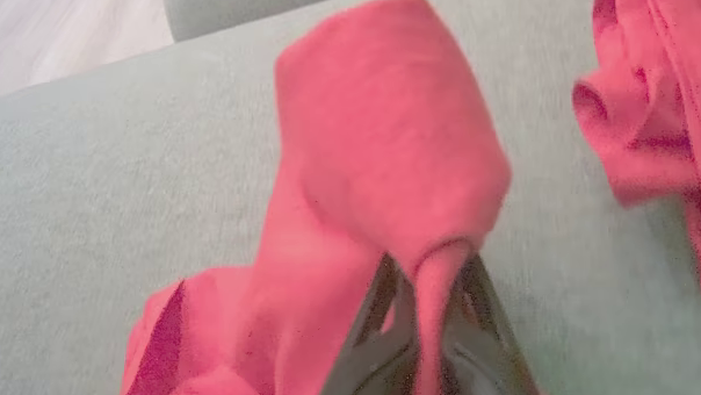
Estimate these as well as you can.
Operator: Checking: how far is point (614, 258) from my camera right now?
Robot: around 20 centimetres
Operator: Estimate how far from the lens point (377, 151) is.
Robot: around 9 centimetres
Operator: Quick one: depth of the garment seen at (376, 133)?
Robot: around 10 centimetres
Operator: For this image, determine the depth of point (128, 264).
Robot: around 30 centimetres
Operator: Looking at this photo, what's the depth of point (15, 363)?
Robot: around 29 centimetres
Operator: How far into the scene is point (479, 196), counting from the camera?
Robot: around 9 centimetres
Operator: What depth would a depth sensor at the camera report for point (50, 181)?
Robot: around 37 centimetres
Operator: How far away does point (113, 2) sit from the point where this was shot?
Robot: around 149 centimetres
